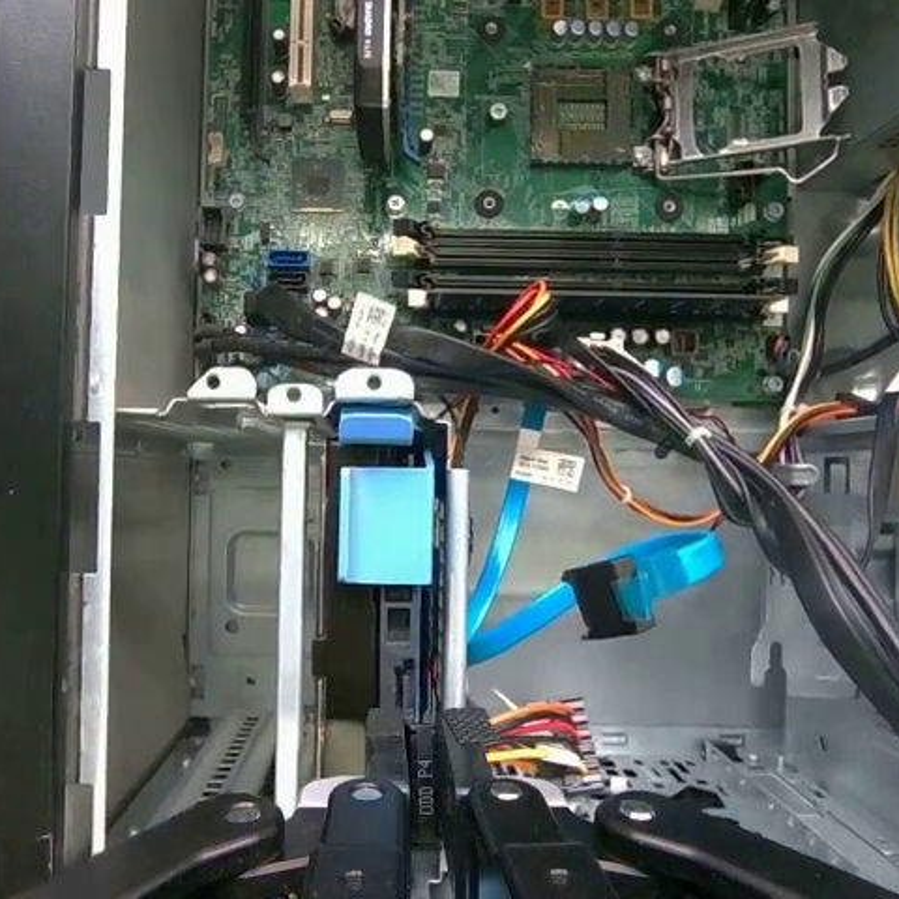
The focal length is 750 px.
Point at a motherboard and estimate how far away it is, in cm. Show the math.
Location: (431, 158)
Edges: (203, 201), (785, 201)
Size in pixels = 785 - 203 = 582 px
Physical size ≈ 24.2 cm
Depth = focal length * physical size / size in pixels = 750 * 24.2 / 582 = 31.2 cm
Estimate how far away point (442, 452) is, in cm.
17.8
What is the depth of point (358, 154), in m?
0.310
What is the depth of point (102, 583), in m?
0.157
